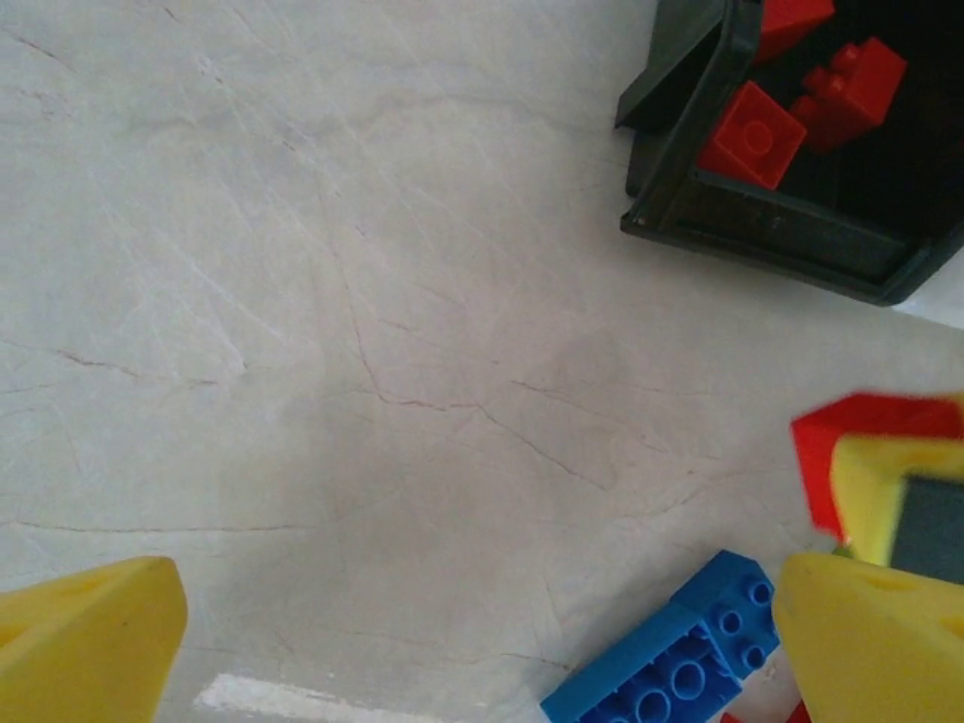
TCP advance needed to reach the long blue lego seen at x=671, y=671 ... 2.7 inches
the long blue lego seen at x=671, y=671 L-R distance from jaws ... right by 2.7 inches
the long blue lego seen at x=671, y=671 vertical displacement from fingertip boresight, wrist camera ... down by 4.4 inches
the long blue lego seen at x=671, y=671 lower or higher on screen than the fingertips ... lower
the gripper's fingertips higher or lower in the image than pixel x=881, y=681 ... higher
